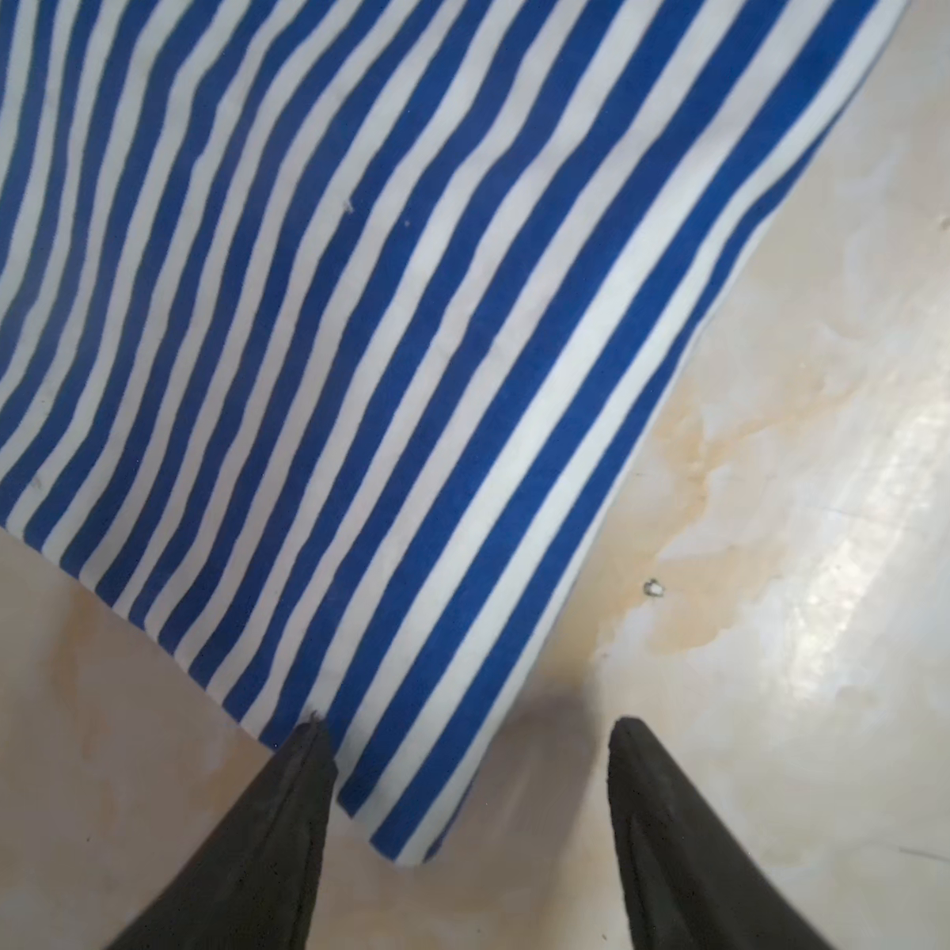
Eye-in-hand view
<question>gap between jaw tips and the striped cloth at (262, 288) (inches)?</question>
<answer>4 inches.</answer>
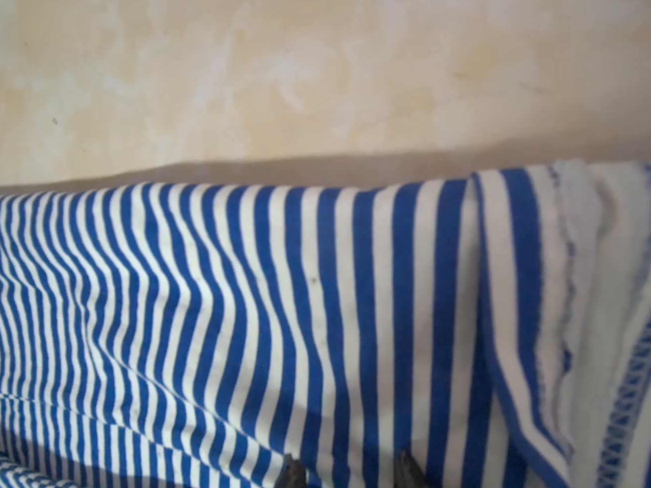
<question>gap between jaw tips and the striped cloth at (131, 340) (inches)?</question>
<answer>4 inches.</answer>
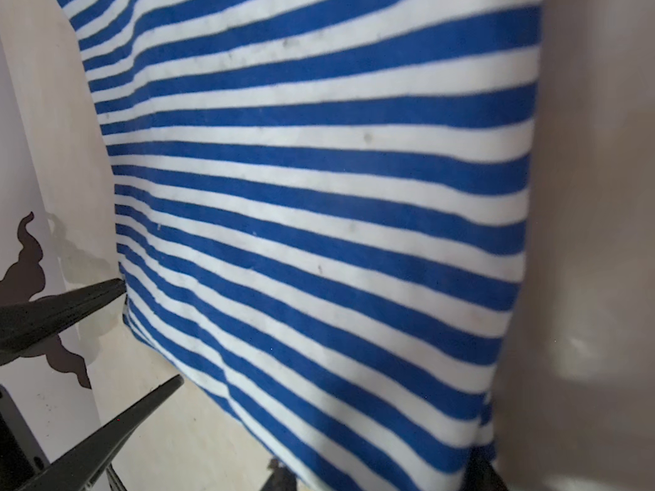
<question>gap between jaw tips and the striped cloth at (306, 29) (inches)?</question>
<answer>4 inches.</answer>
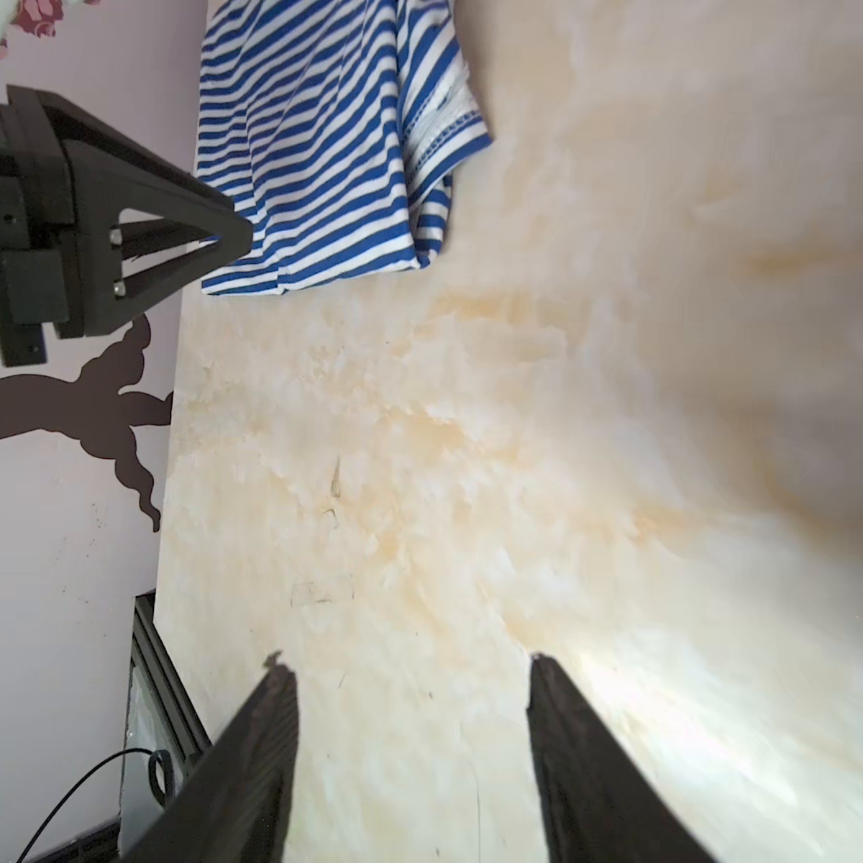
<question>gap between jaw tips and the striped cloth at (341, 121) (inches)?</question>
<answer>9 inches.</answer>
